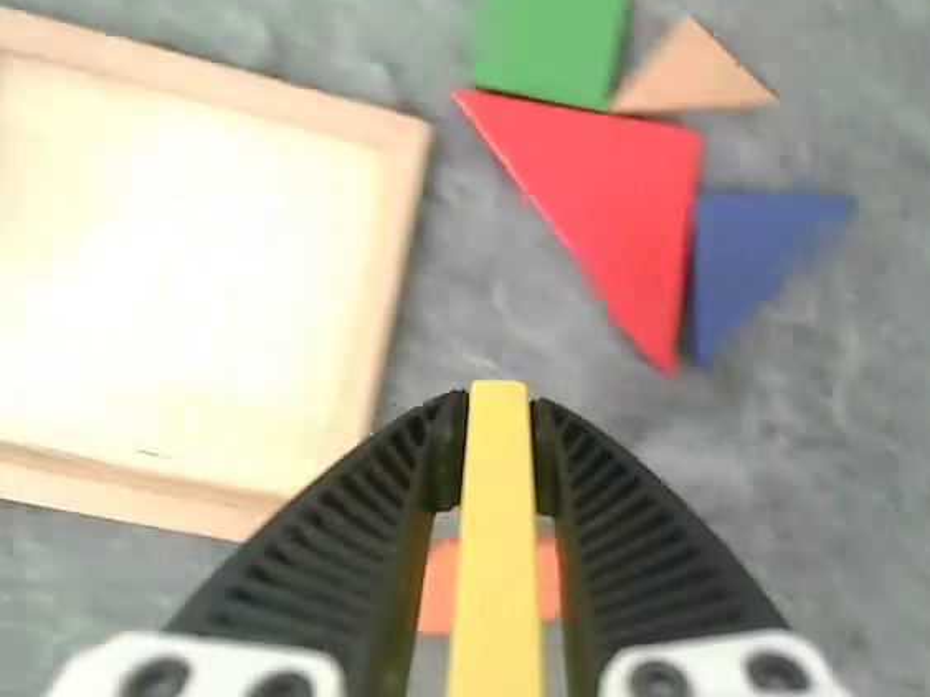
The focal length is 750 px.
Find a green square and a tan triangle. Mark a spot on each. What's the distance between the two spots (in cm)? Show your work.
Green square: at (550, 27), depth ≈ 20.1 cm
Tan triangle: at (688, 71), depth ≈ 20.7 cm
Offset across the image ≈ 3.9 cm
Depth offset = 20.7 - 20.1 = 0.6 cm
Distance = sqrt(offset across the image^2 + depth offset^2) = sqrt(3.9^2 + 0.6^2) = 3.9 cm
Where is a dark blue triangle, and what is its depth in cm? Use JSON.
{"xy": [754, 243], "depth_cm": 21.1}
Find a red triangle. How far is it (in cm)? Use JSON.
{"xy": [613, 202], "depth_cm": 20.6}
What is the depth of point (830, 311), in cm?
22.1
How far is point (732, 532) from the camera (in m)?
0.23
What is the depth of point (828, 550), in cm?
22.9
